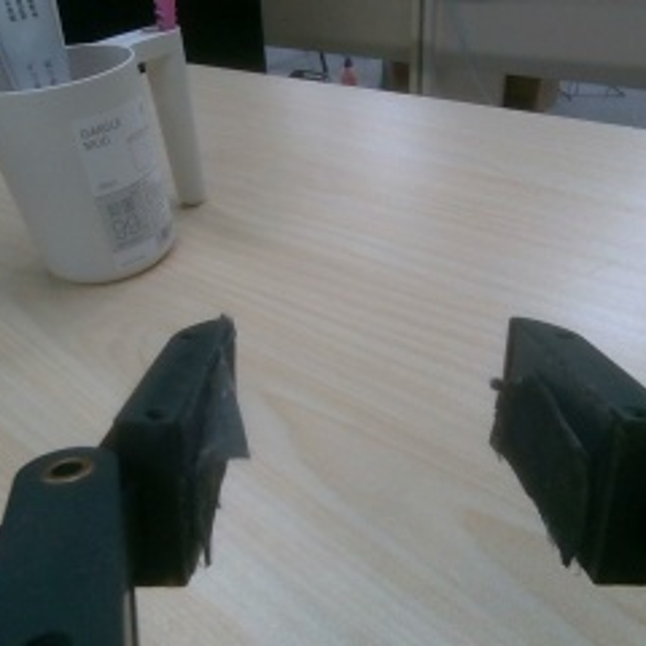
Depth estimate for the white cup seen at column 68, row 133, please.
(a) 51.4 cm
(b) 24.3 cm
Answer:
b
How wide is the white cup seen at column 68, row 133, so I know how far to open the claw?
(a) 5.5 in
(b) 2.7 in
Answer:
b
